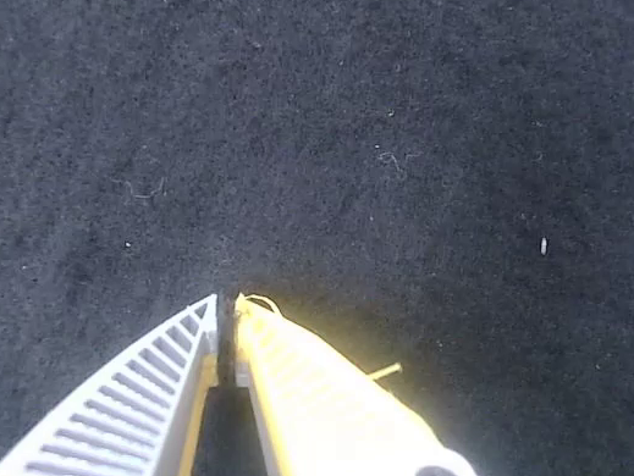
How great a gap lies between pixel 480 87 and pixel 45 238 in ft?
0.42

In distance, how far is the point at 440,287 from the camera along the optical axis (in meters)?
0.16

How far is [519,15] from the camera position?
16.2 centimetres

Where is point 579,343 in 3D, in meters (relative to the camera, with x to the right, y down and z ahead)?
(0.072, 0.029, 0.160)

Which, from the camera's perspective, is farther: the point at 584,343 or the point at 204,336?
the point at 584,343

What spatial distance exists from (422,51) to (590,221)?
0.221 feet

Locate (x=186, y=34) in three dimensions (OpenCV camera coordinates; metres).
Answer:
(-0.036, -0.056, 0.150)

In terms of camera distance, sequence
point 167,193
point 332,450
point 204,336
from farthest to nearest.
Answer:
point 167,193
point 204,336
point 332,450

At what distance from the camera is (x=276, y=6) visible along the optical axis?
6.04 inches

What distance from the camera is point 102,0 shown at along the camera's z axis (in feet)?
0.48

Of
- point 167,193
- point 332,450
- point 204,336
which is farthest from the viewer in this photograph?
point 167,193

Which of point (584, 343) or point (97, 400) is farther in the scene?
point (584, 343)

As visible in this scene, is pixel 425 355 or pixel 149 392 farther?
pixel 425 355

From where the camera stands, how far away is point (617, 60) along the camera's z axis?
166 mm

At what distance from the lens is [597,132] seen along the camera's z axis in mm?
164

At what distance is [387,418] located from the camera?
90mm

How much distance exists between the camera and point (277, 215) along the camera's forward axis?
0.497ft

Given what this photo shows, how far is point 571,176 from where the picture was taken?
0.16 m

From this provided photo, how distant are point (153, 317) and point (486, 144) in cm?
10.4

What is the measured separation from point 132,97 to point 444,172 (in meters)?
0.09

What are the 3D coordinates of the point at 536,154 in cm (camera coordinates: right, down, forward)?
(6.2, -2.4, 16.1)

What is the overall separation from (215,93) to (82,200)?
46 millimetres
